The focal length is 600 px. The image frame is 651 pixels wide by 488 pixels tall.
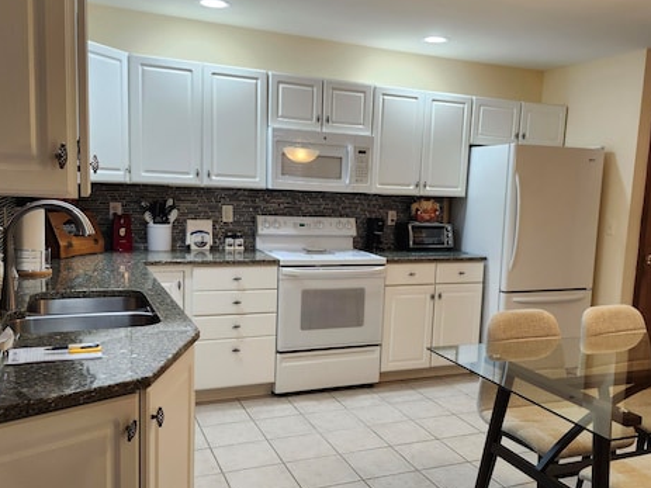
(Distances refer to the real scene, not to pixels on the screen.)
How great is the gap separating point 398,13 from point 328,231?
5.31 ft

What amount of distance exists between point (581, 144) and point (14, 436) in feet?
14.2

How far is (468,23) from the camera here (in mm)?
3689

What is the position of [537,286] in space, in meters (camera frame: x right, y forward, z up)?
(1.51, 4.19, -0.30)

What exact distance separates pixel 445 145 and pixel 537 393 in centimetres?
280

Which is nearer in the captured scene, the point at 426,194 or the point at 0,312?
the point at 0,312

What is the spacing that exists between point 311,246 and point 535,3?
86.1 inches

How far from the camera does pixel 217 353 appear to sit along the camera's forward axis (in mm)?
3731

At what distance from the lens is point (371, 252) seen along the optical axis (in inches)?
175

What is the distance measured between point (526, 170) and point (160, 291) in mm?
2614

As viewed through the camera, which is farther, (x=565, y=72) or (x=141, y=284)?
(x=565, y=72)

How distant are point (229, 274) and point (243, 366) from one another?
1.93 ft

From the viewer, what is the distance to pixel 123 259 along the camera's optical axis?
3.64 metres

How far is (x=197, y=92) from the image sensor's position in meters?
3.86

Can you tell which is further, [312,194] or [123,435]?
[312,194]

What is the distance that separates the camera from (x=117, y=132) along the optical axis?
146 inches

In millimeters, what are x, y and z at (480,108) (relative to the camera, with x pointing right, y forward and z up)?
(1166, 4516, 1014)

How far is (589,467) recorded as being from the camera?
79.5 inches

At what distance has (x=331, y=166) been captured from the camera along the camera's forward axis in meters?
4.21

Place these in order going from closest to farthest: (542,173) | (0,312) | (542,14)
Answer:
1. (0,312)
2. (542,14)
3. (542,173)

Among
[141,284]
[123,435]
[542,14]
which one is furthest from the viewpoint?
[542,14]

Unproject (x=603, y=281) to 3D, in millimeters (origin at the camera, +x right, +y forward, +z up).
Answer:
(2058, 4320, -280)

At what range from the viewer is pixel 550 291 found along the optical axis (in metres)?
4.23
